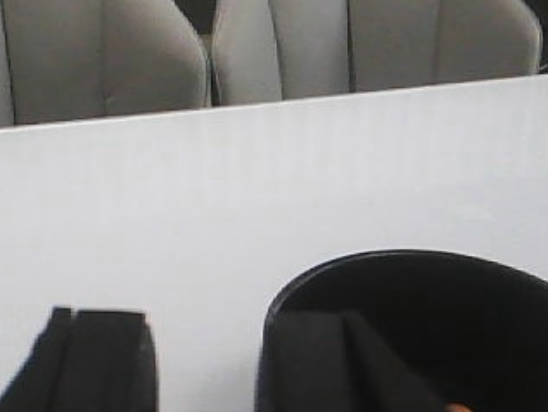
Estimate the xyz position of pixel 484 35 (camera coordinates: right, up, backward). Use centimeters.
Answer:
(29.8, 24.2, -122.4)

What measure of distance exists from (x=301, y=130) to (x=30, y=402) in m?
0.771

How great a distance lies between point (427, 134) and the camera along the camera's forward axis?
874 millimetres

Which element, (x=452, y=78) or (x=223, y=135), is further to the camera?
(x=452, y=78)

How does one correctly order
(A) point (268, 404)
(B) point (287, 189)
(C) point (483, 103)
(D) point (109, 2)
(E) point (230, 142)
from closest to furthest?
(A) point (268, 404) < (B) point (287, 189) < (E) point (230, 142) < (C) point (483, 103) < (D) point (109, 2)

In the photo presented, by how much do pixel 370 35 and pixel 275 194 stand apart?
1.940 feet

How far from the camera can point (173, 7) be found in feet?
3.647

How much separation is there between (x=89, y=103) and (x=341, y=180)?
0.493 meters

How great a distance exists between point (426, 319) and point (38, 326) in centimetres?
25.4

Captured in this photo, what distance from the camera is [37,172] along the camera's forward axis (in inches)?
30.49

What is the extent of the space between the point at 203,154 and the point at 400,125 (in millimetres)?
217

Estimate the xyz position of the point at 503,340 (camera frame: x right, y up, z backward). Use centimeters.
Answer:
(12.5, -7.3, -48.2)

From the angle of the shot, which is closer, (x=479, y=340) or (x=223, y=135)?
(x=479, y=340)

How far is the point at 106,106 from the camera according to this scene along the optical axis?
44.83 inches

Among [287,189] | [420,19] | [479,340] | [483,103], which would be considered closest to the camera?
[479,340]

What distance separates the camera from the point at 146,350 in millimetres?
126

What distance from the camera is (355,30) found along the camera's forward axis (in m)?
1.267

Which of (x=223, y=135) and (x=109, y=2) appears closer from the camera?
(x=223, y=135)

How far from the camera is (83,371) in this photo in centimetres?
11.8

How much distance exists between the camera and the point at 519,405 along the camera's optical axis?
484 mm

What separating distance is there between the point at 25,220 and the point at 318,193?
254mm

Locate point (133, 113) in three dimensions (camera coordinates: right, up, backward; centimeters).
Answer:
(-18.9, 12.5, -112.7)

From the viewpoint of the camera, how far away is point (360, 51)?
50.08 inches
